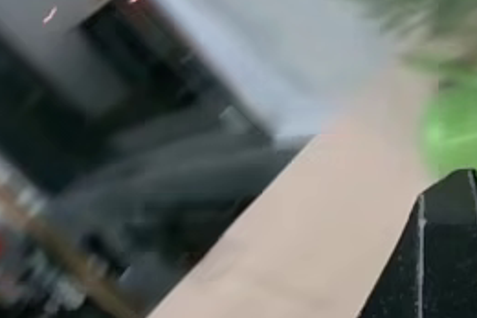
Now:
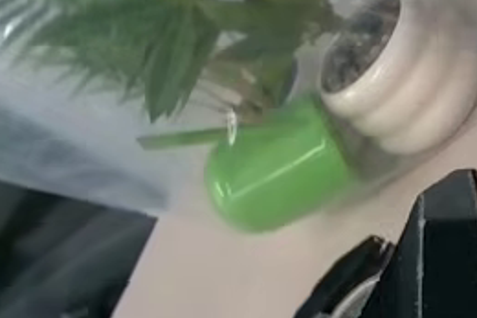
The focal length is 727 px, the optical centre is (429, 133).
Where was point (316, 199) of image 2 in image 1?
out of view
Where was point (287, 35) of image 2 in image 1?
out of view
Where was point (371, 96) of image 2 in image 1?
out of view
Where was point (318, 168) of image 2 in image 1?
out of view
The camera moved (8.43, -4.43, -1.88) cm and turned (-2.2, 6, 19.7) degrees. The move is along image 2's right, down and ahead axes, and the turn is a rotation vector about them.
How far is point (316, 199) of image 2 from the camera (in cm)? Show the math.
Match in image 1: out of view, so can't triangulate
Depth ≈ 45.4 cm
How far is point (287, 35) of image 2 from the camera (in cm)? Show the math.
Match in image 1: out of view, so can't triangulate
Depth ≈ 40.3 cm
